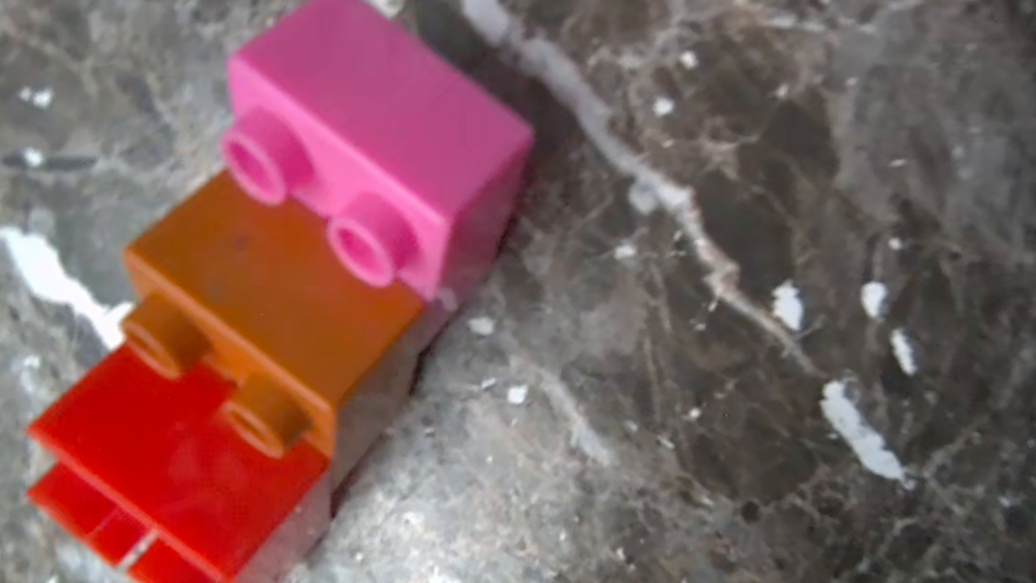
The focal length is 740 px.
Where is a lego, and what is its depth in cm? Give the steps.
Location: (370, 135)
Endpoints: (321, 215), (439, 59)
Span in the image = √((439 − 321)² + (215 − 59)²) = 196 px
Real span ≈ 2.4 cm
Distance from the camera = focal length × real span ÷ span in the image = 740 × 2.4 ÷ 196 = 9.1 cm
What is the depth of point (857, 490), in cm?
12.0
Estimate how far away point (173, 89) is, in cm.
12.2
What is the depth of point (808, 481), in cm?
12.1
